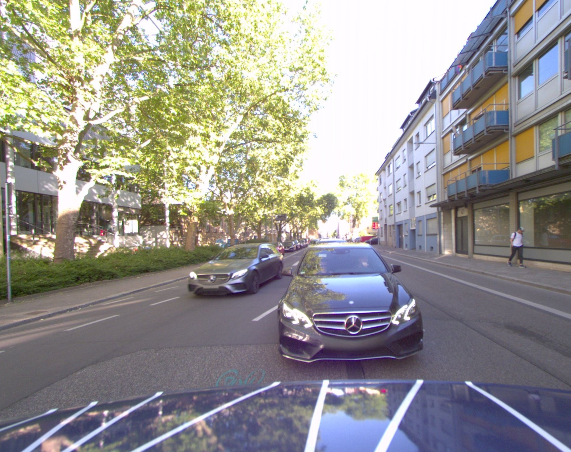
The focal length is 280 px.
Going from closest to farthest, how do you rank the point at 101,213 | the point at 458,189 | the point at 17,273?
the point at 17,273
the point at 458,189
the point at 101,213

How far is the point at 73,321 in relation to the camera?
7332mm

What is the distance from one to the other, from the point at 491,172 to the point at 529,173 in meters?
2.85

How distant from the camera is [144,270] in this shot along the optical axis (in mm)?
14052

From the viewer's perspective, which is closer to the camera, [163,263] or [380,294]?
[380,294]

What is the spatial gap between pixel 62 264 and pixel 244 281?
286 inches

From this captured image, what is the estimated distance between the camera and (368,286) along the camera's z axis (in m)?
3.90

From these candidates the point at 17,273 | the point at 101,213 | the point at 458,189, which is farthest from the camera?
the point at 101,213

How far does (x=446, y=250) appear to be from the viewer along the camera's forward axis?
1916 centimetres

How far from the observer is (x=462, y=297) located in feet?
23.0

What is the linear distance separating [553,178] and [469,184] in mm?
4246

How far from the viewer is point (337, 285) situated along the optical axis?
4159 mm

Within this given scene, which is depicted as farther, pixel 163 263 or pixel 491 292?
pixel 163 263

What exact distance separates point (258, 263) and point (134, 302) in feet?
12.6

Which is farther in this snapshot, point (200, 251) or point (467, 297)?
point (200, 251)

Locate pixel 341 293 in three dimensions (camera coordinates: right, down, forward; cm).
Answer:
(80, 93, 369)

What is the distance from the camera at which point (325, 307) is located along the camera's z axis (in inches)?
128

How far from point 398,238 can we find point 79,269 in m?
31.8

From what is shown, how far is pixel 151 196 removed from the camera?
43399mm

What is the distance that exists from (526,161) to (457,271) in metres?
5.69

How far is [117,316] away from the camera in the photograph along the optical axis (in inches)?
292

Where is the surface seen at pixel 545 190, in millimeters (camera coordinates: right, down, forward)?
(10445, -1465, 9734)

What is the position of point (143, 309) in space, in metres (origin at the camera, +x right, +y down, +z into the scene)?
(-3.70, 2.26, 8.00)
